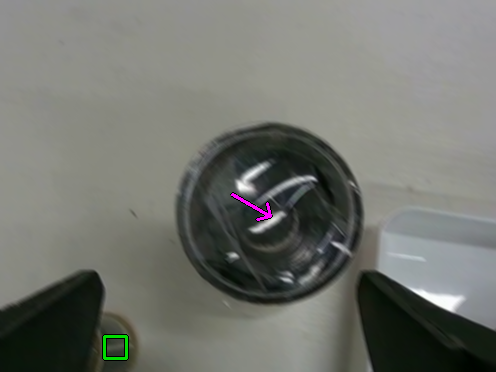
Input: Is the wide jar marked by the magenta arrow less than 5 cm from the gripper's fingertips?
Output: yes
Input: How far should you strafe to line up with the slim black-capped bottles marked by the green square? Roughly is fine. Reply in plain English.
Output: About 6 cm to the left.
